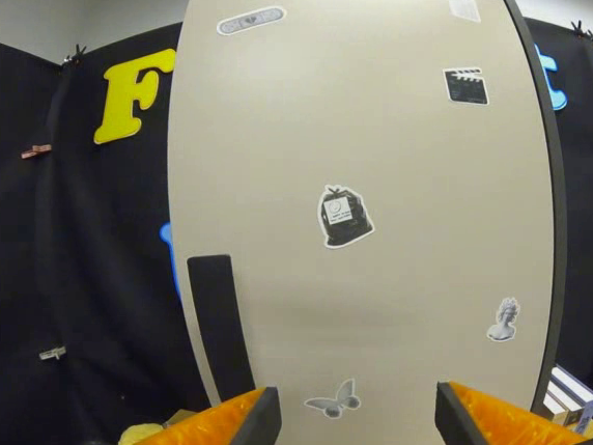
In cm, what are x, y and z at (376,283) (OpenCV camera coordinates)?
(6.5, 5.7, 26.7)

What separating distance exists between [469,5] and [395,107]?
7.06 inches

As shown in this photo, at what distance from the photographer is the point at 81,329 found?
0.804 m

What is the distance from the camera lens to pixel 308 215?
27.0 centimetres

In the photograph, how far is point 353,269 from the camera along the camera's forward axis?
26.8 centimetres

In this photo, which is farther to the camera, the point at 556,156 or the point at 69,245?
the point at 69,245

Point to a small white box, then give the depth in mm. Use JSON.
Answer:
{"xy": [579, 395], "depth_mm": 332}

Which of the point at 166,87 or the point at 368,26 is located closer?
the point at 368,26

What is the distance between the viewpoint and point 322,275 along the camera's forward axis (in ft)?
0.887

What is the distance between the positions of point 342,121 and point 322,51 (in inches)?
3.21

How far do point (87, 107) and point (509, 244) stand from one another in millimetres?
1063

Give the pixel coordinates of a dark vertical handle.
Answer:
(219, 327)

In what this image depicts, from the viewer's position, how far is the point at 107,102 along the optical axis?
0.793 meters

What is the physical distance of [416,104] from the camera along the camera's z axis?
0.260m

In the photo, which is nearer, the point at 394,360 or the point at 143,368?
the point at 394,360

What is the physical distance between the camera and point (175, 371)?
787 mm

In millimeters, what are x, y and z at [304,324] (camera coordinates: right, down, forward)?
(5, 97, 273)

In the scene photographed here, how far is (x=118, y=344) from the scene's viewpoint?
80.8 centimetres

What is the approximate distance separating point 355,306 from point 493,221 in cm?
14.7
